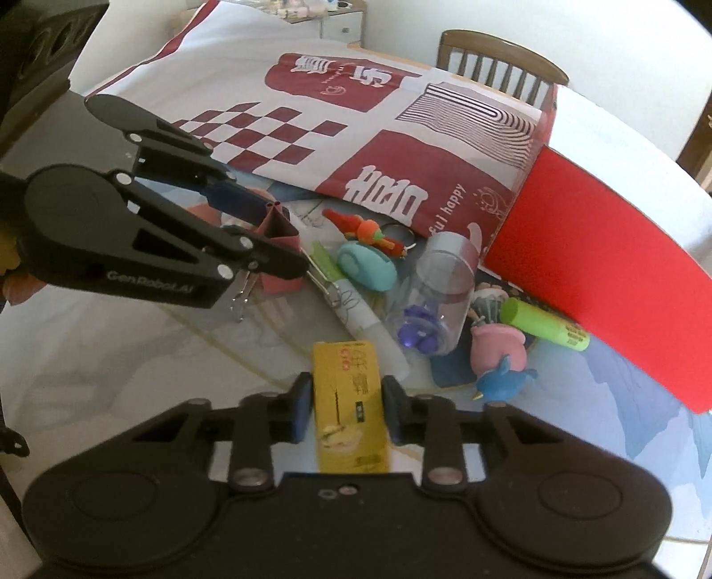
(1) If I'm looking through this camera, how far away is the clip @ 279,228?
Solution: about 6.8in
(2) Tell me how far it is between the clip @ 279,228 and the white tube @ 370,325.
Solution: about 2.9in
(3) Which is nearer in depth, the yellow box @ 349,388 or the green highlighter @ 543,330?
Solution: the yellow box
(4) Compute the depth of pixel 353,112 in camera coordinates.
Solution: about 13.7in
(5) How far away from the viewer does the white tube @ 370,325 sit?
Solution: about 7.2in
(6) How far is the green highlighter @ 543,330 from the yellow box @ 349,388?
Solution: about 5.1in
(7) Kindly provide the distance between pixel 208,46 and pixel 362,147.
Solution: about 24.3in
